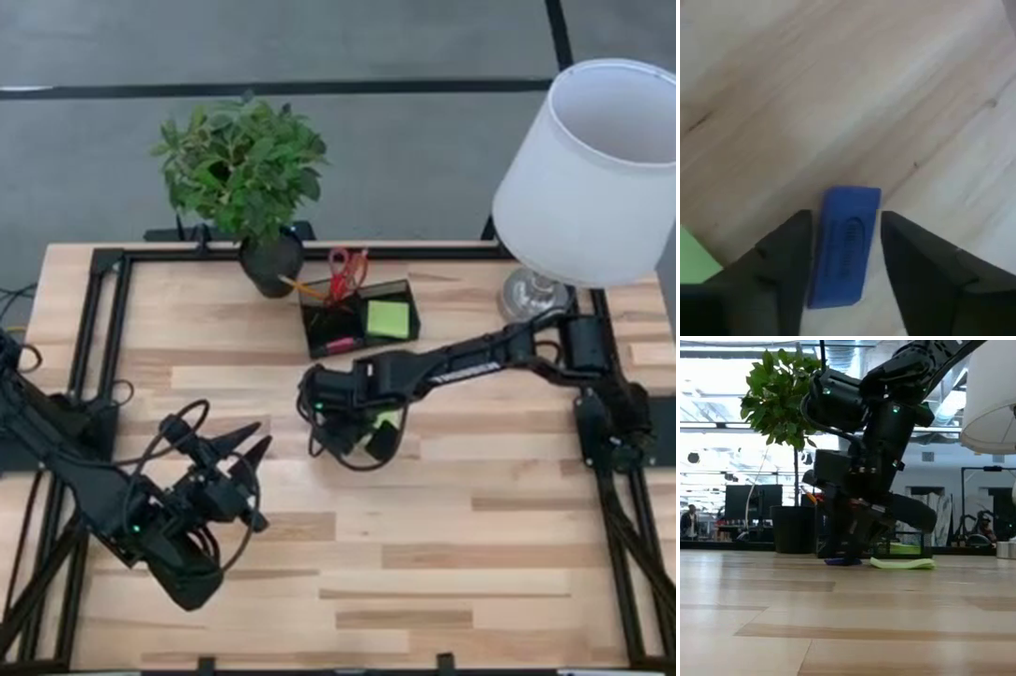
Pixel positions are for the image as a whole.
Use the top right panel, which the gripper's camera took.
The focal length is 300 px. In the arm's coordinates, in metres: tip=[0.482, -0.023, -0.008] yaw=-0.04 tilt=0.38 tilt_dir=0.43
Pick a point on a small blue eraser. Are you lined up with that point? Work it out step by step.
Small blue eraser: at (843, 232)
Going straight down, the gripper lands at: (848, 222)
Offset right in the picture ≈ -0.005 m
Offset up in the picture ≈ 0.000 m
Picture right, in the arm's axes = (cos(yaw), sin(yaw)) = (cos(-0.04), sin(-0.04)) = (0.999, -0.040)
Picture up, in the arm's axes = (-sin(yaw), cos(yaw)) = (0.040, 0.999)
Move = offset right × picture right + offset up × picture up = -0.005 × (0.999, -0.040) + 0.000 × (0.040, 0.999) = (-0.005, 0.000) m
Target = tip + move = (0.482, -0.023) + (-0.005, 0.000) = (0.477, -0.023) m
Length of the move = √((-0.005)² + 0.000²) = 0.005 m
Lined up (within 0.02 m)? 0.005 < 0.02, so yes
